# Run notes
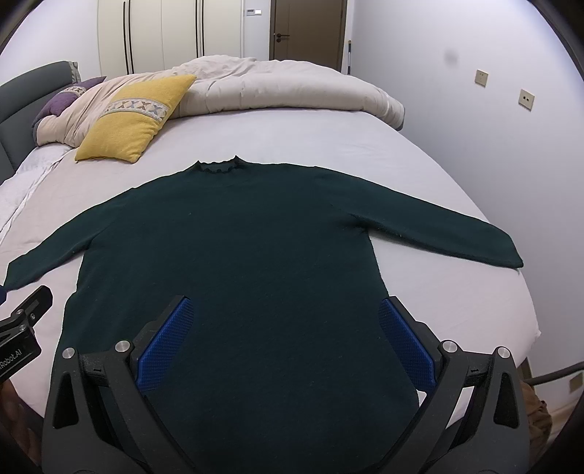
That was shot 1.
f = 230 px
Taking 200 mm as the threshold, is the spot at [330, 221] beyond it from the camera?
Yep
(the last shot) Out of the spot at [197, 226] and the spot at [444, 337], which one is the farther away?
The spot at [197, 226]
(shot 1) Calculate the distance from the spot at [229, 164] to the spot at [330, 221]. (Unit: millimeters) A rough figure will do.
Around 255 mm
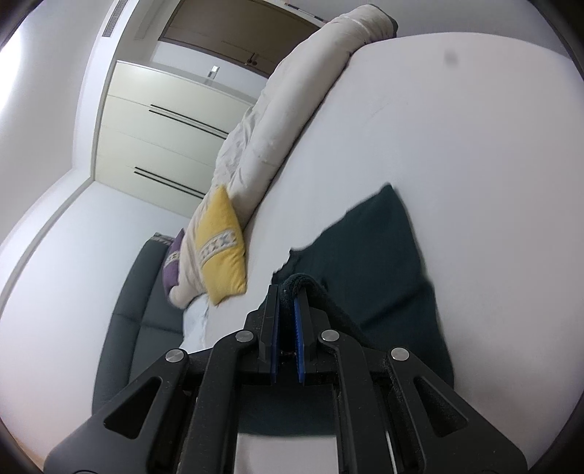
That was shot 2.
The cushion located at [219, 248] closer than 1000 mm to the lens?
Yep
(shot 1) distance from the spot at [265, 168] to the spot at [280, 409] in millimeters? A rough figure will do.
Around 419 mm
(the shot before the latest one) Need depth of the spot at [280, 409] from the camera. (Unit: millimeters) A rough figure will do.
Around 160 mm
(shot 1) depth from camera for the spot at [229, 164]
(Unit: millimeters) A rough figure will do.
Around 459 mm
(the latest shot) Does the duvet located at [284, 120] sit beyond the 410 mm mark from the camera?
Yep
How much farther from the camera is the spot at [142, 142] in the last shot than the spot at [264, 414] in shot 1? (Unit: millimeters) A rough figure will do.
1960 mm
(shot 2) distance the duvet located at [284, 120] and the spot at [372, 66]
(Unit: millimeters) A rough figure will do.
Around 345 mm
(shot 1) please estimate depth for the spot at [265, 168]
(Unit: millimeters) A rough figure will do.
Around 457 mm
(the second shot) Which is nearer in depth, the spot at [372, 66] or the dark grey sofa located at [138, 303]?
The spot at [372, 66]
